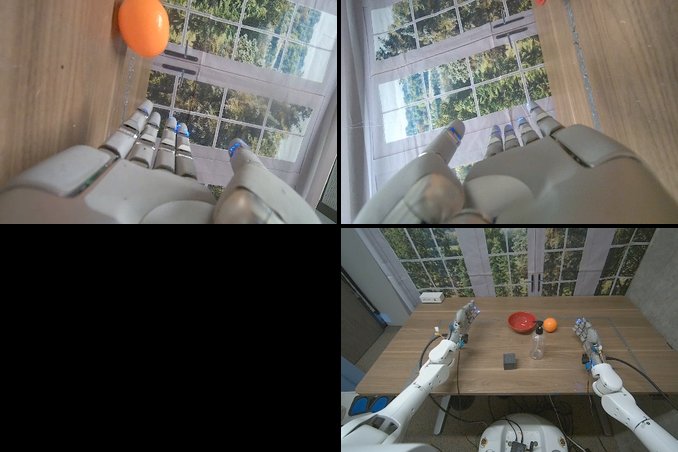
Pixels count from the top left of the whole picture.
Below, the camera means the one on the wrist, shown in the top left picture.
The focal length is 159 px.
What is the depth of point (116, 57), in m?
0.255
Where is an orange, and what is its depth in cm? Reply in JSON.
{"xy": [143, 26], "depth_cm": 21.4}
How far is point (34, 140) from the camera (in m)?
0.127
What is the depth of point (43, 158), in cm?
14.1
